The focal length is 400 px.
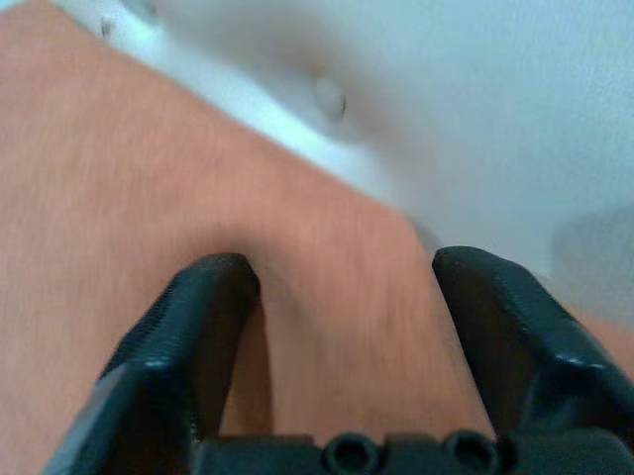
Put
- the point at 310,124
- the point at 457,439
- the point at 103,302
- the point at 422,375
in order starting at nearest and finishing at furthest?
the point at 457,439 → the point at 422,375 → the point at 103,302 → the point at 310,124

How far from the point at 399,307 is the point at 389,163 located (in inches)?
1.84

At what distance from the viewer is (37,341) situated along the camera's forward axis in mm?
101

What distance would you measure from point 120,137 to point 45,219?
0.033m

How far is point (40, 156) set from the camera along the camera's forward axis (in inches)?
4.98

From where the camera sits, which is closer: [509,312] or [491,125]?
[509,312]

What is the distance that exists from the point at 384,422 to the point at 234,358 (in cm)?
3.2

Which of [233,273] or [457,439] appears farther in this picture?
[233,273]

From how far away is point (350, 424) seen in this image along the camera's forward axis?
7.8cm

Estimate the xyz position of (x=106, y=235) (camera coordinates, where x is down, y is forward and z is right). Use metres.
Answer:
(0.000, 0.109, -0.057)

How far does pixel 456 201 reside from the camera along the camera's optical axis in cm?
10.6

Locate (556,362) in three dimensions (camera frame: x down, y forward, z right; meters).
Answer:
(0.020, 0.061, 0.036)

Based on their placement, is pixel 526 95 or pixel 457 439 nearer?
pixel 457 439

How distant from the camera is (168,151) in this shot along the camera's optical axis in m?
0.119

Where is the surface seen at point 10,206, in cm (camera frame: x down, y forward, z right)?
(-0.8, 11.7, -9.0)

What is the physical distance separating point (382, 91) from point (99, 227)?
8.7 centimetres

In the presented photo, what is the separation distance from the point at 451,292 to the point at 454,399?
2.4 cm

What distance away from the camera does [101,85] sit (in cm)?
14.6

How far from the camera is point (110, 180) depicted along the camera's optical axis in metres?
0.115

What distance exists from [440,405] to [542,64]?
7.3 cm

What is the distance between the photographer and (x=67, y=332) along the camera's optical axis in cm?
10.1

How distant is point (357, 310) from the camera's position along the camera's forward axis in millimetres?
91

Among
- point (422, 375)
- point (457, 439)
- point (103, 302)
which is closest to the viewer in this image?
point (457, 439)
